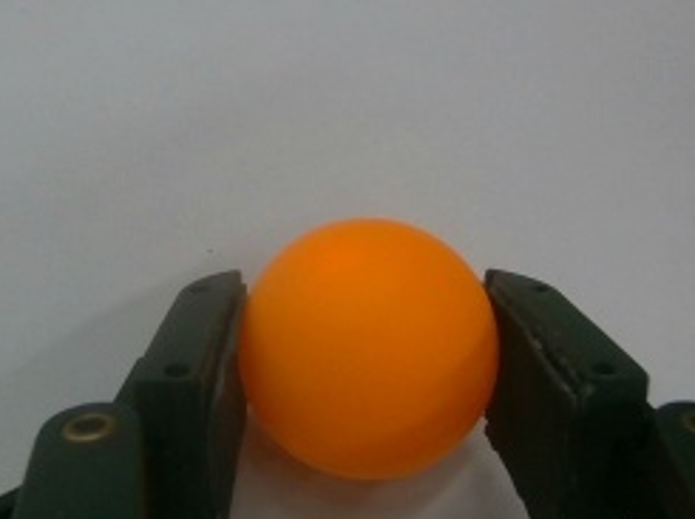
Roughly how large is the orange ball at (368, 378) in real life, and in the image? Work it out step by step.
Real span ≈ 3.2 cm
Endpoints: (368, 219), (368, 477)
Apparent span = 477 - 219 = 258 px
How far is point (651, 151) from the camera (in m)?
0.17
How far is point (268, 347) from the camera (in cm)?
7.4
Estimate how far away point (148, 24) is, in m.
0.16
